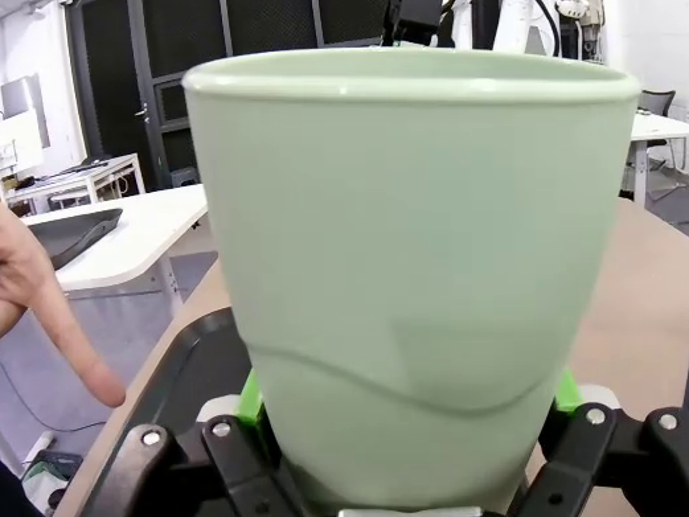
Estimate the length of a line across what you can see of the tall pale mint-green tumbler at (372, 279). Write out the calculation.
Real size ≈ 6.3 cm
Opposite edges: (228, 283), (595, 275)
Apparent size = √((595 - 228)² + (283 - 275)²) = 367 px
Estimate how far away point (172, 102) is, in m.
4.285
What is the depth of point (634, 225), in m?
0.569
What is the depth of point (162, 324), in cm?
225.4
